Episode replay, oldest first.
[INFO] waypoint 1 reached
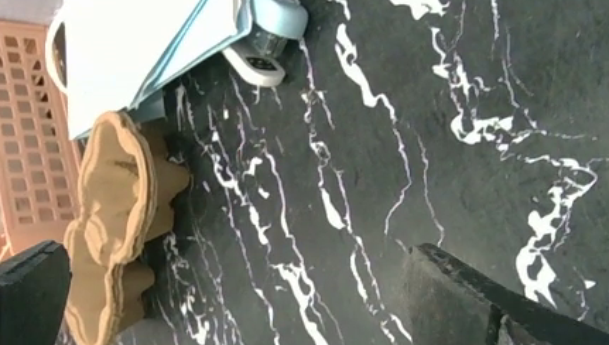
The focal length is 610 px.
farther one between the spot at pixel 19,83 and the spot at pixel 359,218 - the spot at pixel 19,83
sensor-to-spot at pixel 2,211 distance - 564 millimeters
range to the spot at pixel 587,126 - 251 millimeters
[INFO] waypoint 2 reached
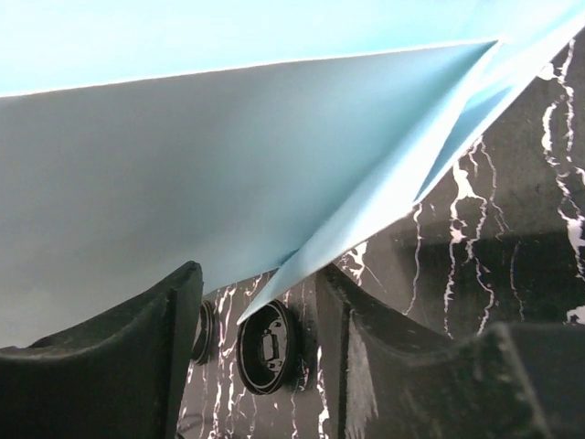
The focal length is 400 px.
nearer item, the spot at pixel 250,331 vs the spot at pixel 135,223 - the spot at pixel 135,223
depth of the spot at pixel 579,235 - 197 millimeters
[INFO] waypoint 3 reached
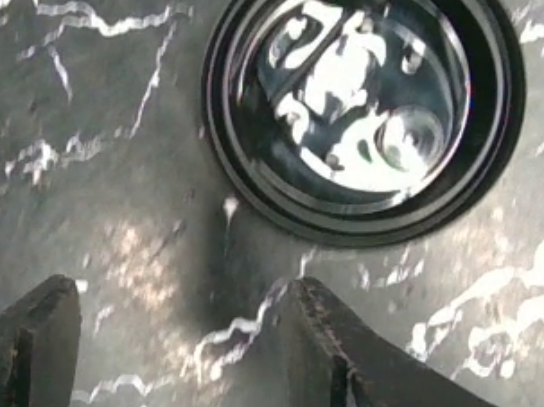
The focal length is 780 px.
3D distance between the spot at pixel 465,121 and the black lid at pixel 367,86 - 31 millimeters
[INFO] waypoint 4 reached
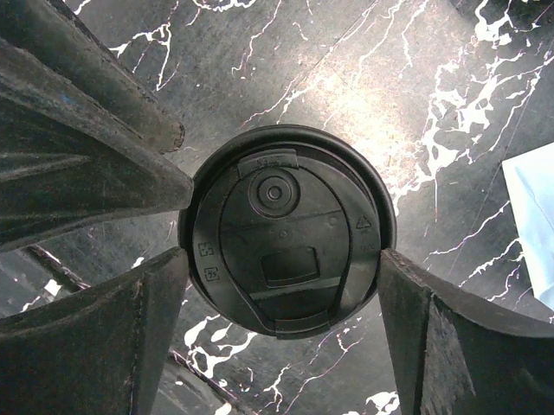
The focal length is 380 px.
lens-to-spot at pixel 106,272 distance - 280 millimeters
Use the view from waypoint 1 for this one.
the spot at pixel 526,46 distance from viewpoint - 269 millimeters
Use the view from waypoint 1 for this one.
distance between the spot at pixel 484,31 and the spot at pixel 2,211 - 474 millimeters
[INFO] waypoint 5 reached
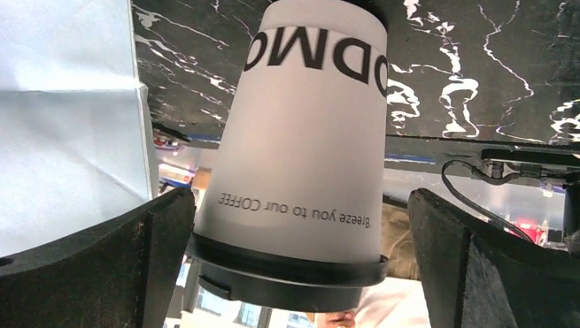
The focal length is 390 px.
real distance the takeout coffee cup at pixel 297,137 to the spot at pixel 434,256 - 60 millimeters
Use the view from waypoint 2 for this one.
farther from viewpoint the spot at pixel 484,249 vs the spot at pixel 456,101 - the spot at pixel 484,249
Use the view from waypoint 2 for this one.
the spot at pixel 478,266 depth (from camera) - 237 millimeters
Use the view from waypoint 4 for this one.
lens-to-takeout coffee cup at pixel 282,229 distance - 139 millimeters
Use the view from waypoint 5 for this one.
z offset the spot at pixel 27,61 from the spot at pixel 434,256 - 43 millimeters
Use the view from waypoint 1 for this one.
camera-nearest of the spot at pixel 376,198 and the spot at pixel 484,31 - the spot at pixel 484,31
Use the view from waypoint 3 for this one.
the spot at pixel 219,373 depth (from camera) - 245 millimeters
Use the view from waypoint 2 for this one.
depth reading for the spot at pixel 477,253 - 239 millimeters
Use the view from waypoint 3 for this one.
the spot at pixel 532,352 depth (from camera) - 243 millimeters
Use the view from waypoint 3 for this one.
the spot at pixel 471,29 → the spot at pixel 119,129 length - 110 millimeters
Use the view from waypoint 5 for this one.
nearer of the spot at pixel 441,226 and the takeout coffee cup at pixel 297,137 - the spot at pixel 441,226
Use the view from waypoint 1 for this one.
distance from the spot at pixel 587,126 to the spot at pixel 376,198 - 117 millimeters
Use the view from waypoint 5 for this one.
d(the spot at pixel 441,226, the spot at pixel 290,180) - 51 millimeters
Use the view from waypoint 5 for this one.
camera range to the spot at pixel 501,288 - 75 millimeters
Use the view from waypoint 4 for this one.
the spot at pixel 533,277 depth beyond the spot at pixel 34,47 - 166 millimeters
